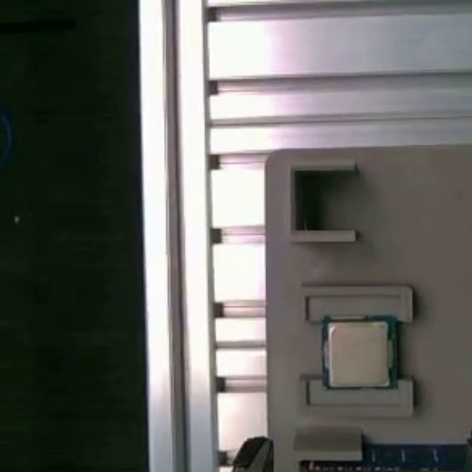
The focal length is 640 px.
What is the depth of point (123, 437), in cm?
119.5
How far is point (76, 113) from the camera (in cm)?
120.6
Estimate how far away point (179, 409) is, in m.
0.35
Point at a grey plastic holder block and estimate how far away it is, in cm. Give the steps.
Pixel: (324, 300)
Opposite edges: (303, 304), (413, 304)
Size in pixels = 413 - 303 = 110 px
Physical size ~ 5.5 cm
Depth = focal length * physical size / size in pixels = 640 * 5.5 / 110 = 32.0 cm
